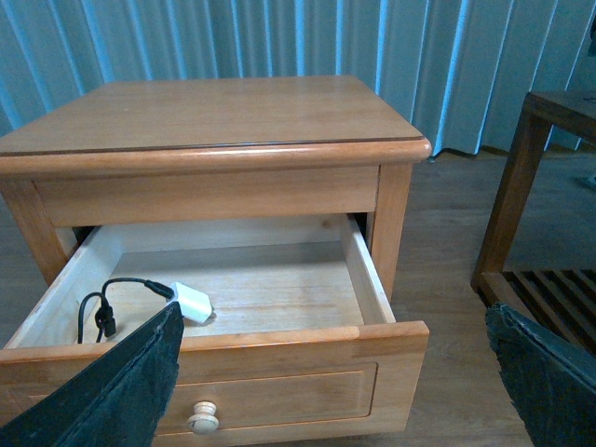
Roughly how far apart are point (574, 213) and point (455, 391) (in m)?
0.933

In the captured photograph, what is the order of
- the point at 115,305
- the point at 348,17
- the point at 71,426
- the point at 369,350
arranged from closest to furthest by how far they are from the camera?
the point at 71,426, the point at 369,350, the point at 115,305, the point at 348,17

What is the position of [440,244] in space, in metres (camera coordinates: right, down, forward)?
(0.422, 0.049, 1.101)

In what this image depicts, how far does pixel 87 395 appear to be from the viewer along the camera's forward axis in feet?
0.219

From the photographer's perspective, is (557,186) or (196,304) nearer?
(196,304)

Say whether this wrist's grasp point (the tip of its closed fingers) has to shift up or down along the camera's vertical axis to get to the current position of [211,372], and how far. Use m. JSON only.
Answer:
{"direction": "down", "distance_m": 0.093}

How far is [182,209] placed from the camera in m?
0.421

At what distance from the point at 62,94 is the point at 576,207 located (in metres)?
1.940

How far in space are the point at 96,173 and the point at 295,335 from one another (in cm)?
26.6

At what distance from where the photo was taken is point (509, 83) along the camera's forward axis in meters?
1.551

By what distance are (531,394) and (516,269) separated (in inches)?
41.07

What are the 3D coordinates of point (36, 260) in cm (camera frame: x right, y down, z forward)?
(-31.6, 3.9, 44.1)

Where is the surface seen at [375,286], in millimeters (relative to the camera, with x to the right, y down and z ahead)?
(80, 61, 385)

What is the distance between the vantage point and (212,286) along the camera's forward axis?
49.4 cm

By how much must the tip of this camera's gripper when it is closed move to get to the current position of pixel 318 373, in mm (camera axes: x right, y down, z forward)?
(8, 98, 204)

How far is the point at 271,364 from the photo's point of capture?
293 mm

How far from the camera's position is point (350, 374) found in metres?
0.308

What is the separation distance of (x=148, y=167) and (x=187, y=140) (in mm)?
51

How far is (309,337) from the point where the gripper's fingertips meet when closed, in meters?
0.196

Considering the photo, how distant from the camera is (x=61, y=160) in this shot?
0.372 meters

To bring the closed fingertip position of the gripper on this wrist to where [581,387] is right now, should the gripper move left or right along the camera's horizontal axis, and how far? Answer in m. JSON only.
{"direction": "right", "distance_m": 0.045}

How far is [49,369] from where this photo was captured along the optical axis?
0.916 ft

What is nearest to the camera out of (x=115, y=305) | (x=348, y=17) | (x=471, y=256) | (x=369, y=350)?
(x=369, y=350)

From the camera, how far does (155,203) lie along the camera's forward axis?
1.358ft

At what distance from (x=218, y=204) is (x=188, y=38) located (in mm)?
1193

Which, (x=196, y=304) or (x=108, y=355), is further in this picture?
(x=196, y=304)

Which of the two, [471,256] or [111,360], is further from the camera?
[471,256]
